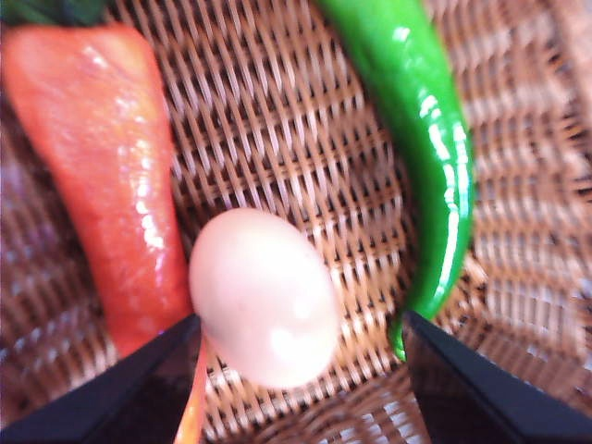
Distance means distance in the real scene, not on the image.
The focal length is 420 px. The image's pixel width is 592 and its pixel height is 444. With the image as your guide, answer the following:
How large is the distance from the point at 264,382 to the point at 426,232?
0.263ft

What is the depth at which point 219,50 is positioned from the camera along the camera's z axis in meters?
0.15

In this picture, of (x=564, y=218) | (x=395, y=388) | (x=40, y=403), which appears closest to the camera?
(x=40, y=403)

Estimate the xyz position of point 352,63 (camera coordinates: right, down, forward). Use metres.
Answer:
(0.017, -0.060, 0.160)

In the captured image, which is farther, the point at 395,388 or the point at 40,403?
the point at 395,388

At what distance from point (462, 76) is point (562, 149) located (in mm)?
43

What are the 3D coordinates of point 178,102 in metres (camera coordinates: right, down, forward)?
(-0.046, -0.043, 0.152)

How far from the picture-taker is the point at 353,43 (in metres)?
0.14

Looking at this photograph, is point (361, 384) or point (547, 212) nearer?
point (547, 212)

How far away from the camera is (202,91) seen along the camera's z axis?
6.03 inches

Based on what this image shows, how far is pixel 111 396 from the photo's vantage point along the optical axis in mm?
80

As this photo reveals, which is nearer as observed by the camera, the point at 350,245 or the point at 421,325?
the point at 421,325

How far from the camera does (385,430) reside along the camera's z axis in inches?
6.27

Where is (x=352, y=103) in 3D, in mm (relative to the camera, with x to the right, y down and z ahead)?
(18, -47, 167)

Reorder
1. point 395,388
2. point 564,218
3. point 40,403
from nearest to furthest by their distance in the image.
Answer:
point 40,403, point 564,218, point 395,388

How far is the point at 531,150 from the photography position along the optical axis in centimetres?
14.7

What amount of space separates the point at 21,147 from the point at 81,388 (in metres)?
0.08

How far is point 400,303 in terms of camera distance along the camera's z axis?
0.18 metres

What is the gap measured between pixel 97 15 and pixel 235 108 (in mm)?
51

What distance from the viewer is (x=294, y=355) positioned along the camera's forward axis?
0.13 metres

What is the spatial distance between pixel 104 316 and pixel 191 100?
0.08 meters

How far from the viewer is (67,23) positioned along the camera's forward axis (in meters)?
0.12

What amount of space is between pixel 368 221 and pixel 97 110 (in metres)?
0.10
